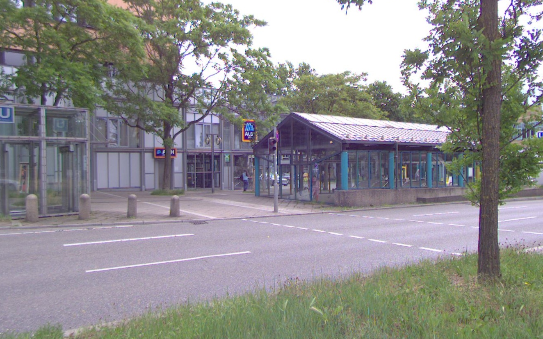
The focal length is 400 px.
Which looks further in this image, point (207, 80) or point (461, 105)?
point (207, 80)

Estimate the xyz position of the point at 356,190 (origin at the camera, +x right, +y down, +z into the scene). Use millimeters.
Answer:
(4015, 956, 19156)

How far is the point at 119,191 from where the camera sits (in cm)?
2424

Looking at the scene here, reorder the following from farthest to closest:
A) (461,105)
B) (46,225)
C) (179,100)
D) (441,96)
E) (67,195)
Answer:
(179,100) > (67,195) > (46,225) > (441,96) > (461,105)

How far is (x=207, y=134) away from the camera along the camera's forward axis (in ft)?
108

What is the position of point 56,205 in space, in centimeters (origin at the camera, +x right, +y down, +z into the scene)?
(-839, 133, 1563)

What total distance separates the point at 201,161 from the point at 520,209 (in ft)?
73.9

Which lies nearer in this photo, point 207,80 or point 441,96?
point 441,96

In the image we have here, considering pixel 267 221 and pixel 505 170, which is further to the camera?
pixel 267 221

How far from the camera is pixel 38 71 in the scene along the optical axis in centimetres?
1442

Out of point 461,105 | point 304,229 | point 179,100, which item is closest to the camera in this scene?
point 461,105

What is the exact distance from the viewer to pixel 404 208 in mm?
17208

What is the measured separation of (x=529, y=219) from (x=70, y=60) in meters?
16.6

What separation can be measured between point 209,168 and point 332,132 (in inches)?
441

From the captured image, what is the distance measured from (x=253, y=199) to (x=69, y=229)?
10456 mm

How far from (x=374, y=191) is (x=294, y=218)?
7.86 meters

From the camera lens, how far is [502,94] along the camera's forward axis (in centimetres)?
497

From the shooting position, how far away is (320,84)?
34712mm

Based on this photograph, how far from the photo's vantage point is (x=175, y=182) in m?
31.0

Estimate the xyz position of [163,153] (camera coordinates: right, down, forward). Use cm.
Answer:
(-689, -96, 2569)

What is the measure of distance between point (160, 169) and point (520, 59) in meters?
28.9

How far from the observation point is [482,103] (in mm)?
4306

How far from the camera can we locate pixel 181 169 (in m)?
31.3
